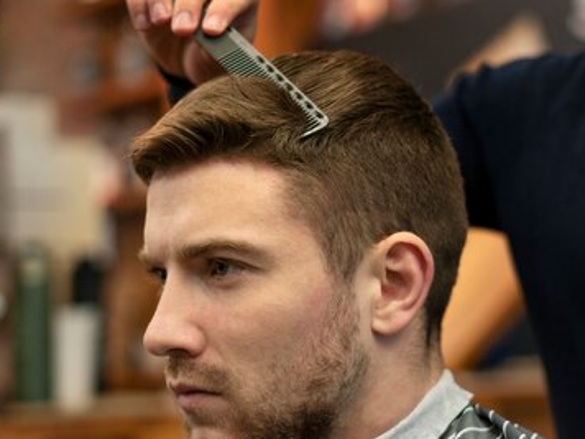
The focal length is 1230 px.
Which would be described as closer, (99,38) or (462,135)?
(462,135)

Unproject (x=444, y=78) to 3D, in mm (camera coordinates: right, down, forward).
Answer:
(486, -452, 3906)

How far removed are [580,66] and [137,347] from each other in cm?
356

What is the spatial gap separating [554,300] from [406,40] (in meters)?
2.62

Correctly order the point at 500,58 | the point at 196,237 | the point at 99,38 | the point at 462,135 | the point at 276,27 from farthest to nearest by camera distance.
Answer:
1. the point at 99,38
2. the point at 276,27
3. the point at 500,58
4. the point at 462,135
5. the point at 196,237

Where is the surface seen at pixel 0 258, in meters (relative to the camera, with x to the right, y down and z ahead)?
(-0.86, 0.12, 3.69)

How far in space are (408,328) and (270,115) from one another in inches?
10.7

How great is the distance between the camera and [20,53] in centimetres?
784

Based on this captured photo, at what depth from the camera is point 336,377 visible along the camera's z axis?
1258mm

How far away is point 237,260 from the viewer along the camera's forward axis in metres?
1.23

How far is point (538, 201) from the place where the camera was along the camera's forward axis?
159cm

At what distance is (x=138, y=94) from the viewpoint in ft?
20.5

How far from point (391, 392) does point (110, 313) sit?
307 cm

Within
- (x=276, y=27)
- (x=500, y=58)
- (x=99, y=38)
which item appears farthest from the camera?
(x=99, y=38)

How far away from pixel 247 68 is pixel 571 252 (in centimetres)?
48

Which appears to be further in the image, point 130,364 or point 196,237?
point 130,364

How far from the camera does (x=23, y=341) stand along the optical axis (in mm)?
3516

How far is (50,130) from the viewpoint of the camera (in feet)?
13.0

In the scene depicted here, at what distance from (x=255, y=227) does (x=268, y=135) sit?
11 cm

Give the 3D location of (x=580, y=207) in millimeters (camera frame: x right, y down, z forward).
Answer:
(364, -15, 1527)

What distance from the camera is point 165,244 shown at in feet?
4.18

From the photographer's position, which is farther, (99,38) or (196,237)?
(99,38)

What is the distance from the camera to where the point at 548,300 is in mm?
1575
